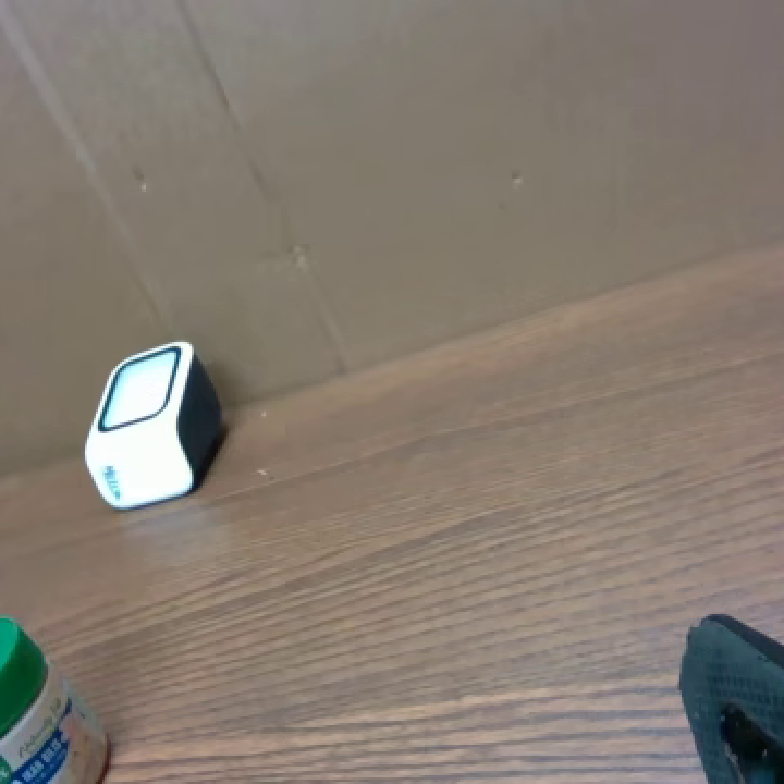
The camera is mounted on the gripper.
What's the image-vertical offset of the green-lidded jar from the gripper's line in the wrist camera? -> Go 0.200 m down.
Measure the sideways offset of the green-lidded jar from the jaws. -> Best guess: 0.139 m to the left.
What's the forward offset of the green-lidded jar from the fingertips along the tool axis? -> Roughly 0.145 m.
